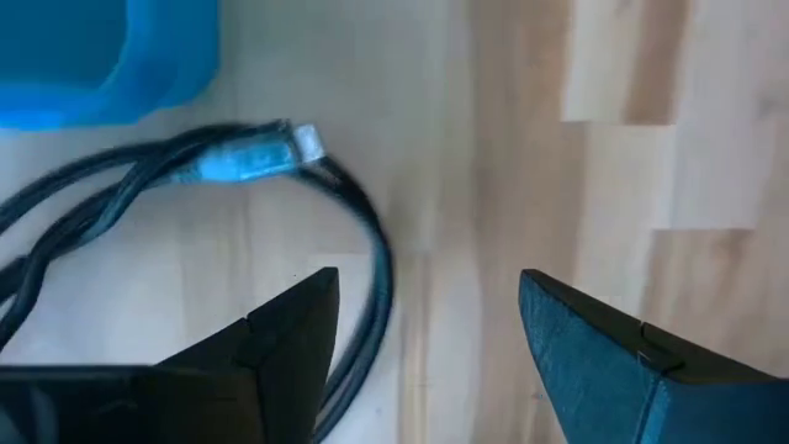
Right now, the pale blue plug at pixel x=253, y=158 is 6.4 cm from the gripper tips.
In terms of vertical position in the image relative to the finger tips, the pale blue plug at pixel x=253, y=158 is further up.
